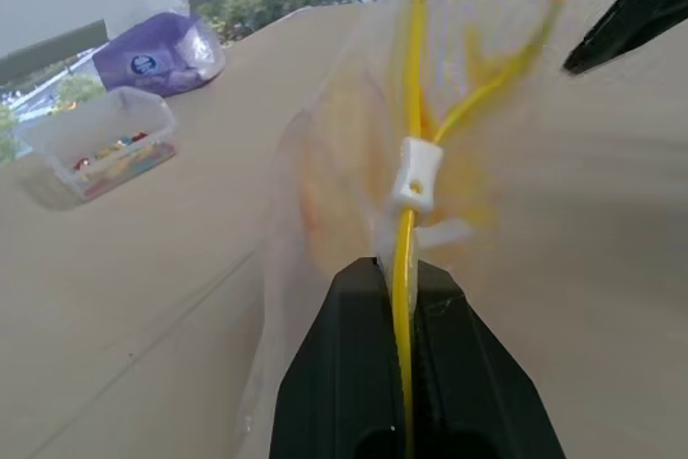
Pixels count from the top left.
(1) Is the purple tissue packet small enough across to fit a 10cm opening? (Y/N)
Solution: Y
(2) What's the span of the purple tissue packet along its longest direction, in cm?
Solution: 11.8cm
